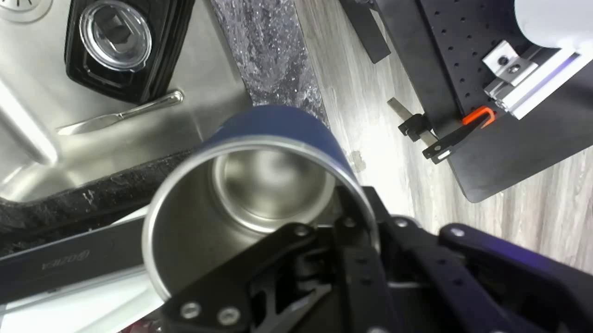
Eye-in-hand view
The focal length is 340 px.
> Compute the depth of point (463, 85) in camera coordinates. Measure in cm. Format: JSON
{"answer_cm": 47}
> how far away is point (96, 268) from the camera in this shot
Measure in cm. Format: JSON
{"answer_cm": 37}
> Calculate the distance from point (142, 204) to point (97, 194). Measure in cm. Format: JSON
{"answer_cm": 9}
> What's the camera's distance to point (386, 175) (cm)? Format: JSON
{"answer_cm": 165}
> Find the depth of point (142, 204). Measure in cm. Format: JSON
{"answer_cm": 46}
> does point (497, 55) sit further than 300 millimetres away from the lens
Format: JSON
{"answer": true}
